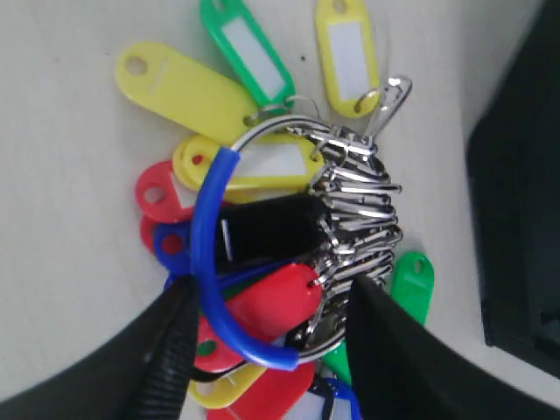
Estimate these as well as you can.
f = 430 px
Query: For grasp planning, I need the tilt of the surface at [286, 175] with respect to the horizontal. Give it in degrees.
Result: 29 degrees
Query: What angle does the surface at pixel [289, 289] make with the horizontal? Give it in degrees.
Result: 4 degrees
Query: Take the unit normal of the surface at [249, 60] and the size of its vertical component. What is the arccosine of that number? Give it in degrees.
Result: 12 degrees
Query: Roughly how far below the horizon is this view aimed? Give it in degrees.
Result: 64 degrees
